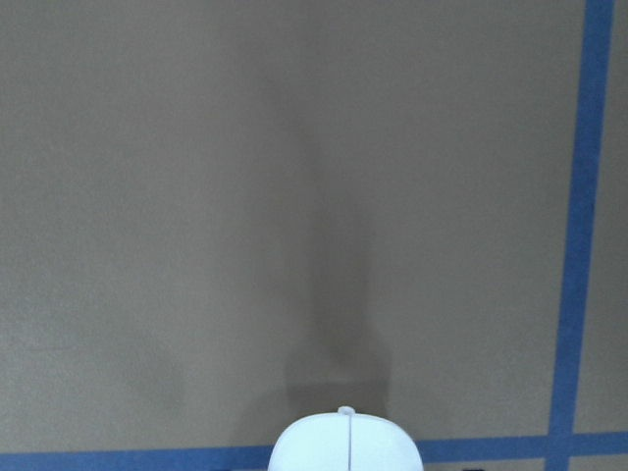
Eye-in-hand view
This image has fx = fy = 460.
* **the spot at (561, 134) camera distance (cm):** 16.3
* **the spot at (507, 104) camera distance (cm):** 16.0
* **the spot at (547, 420) camera distance (cm):** 18.2
* **the spot at (271, 240) camera distance (cm):** 16.5
